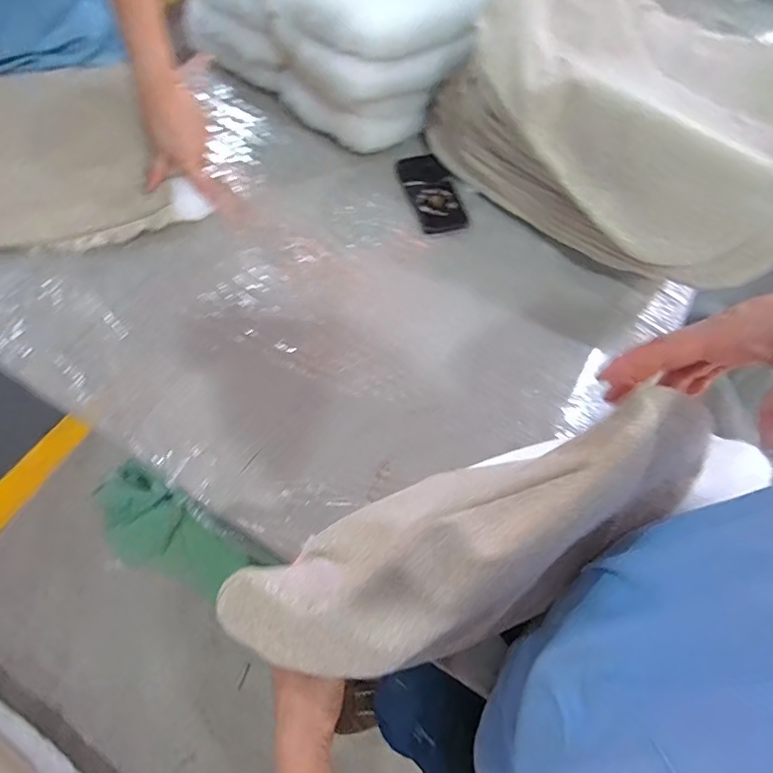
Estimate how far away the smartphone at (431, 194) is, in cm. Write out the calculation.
Edges: (415, 156), (451, 231)
Real size across the line of sight ≈ 14.2 cm
Apparent size = √((451 - 415)² + (231 - 156)²) = 83 px
Focal length ≈ 500 px
Depth = focal length · real size / apparent size = 500 · 14.2 / 83 = 85.5 cm
